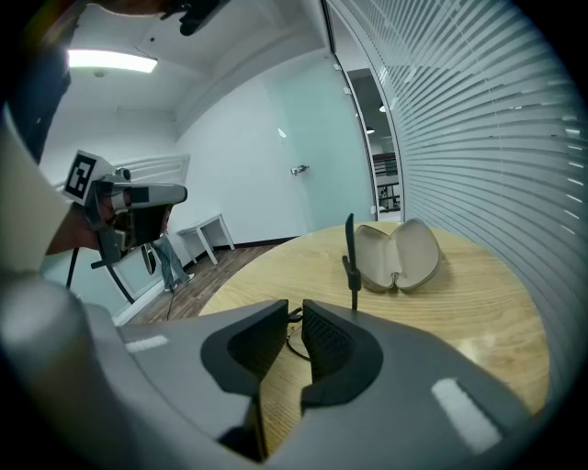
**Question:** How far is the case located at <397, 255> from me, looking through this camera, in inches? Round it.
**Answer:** 8in.

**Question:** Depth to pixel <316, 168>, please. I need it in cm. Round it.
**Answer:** 152cm.

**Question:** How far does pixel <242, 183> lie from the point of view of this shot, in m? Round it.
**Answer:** 1.92m.

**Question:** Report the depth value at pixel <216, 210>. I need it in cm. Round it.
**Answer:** 230cm.

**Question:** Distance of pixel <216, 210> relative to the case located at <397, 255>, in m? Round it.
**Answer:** 2.66m.

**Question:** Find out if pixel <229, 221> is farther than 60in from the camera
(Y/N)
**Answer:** Y.

